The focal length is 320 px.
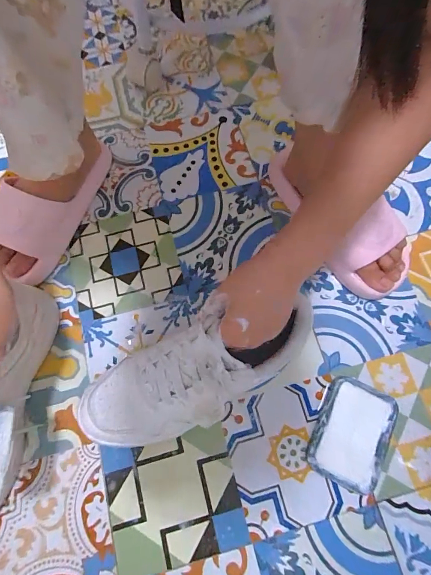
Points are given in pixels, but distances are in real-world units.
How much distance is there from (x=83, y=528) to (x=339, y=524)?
0.955 feet

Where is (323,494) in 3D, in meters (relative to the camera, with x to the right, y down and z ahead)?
(0.126, 0.242, 0.379)

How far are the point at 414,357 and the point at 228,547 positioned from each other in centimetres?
32.1

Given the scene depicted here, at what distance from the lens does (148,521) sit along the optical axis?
371mm

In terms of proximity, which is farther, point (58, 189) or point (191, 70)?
point (191, 70)

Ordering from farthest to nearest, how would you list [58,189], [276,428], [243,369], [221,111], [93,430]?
[221,111]
[58,189]
[276,428]
[93,430]
[243,369]

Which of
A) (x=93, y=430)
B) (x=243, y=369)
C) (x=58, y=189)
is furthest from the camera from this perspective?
(x=58, y=189)

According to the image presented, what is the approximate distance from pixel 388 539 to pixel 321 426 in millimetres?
137

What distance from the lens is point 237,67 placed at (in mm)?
566

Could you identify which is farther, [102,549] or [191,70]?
[191,70]

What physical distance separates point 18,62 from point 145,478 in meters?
0.43

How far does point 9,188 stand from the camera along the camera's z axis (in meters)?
0.43

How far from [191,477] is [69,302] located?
276 mm

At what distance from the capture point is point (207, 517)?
373mm

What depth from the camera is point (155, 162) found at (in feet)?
1.69

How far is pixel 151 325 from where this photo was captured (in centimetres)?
44.1

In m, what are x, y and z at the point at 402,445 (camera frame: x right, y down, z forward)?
(0.226, 0.191, 0.392)

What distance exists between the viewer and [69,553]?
0.36m

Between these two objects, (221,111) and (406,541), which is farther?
(221,111)

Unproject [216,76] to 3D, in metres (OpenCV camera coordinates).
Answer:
(0.002, -0.366, 0.562)

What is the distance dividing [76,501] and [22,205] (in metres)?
0.38

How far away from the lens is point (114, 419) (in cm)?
35.5

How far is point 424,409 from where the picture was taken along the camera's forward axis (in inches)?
15.83
